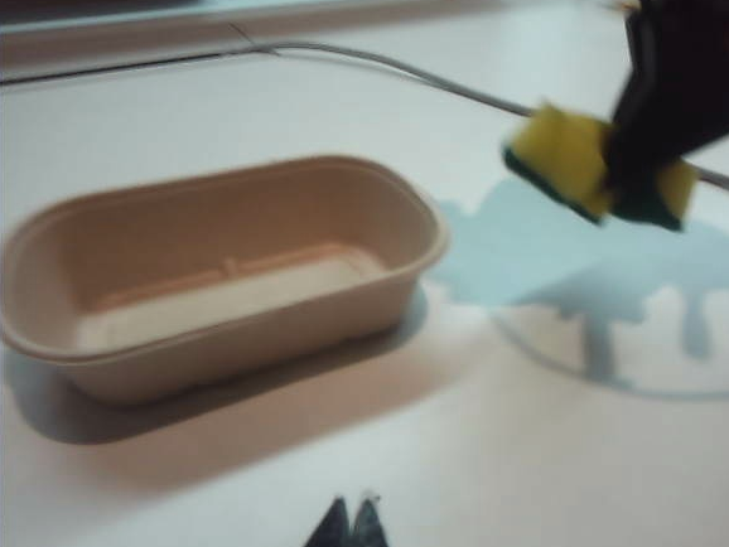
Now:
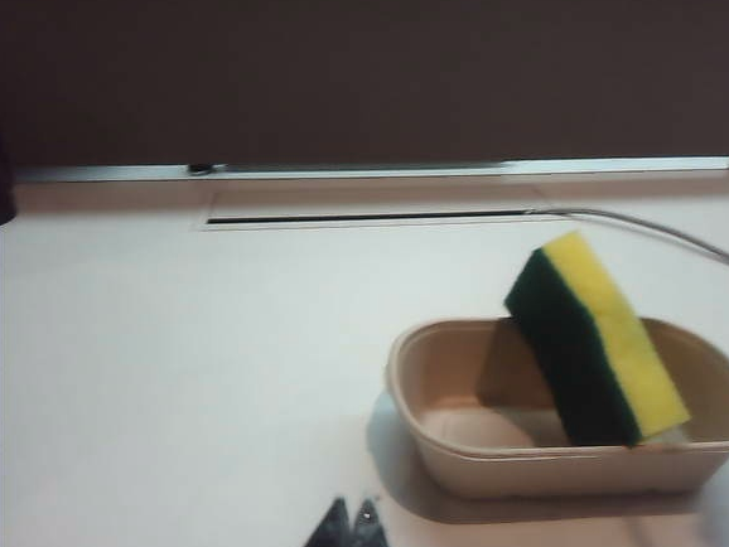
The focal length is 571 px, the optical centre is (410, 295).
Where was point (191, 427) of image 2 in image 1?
out of view
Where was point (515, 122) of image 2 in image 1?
out of view
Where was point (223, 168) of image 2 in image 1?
out of view
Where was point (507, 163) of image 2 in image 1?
[197, 0]
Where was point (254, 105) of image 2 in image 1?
out of view
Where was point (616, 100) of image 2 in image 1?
out of view
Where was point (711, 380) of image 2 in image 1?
[397, 207]
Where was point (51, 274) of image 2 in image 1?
out of view
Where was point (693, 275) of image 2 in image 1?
[402, 104]
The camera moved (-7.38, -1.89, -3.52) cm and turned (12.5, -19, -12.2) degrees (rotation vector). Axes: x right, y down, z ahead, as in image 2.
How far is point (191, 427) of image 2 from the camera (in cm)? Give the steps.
Same point in image 1: out of view, so can't triangulate
Depth by eye ≈ 32.5 cm
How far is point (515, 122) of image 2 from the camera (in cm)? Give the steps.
Same point in image 1: out of view, so can't triangulate
Depth by eye ≈ 67.9 cm
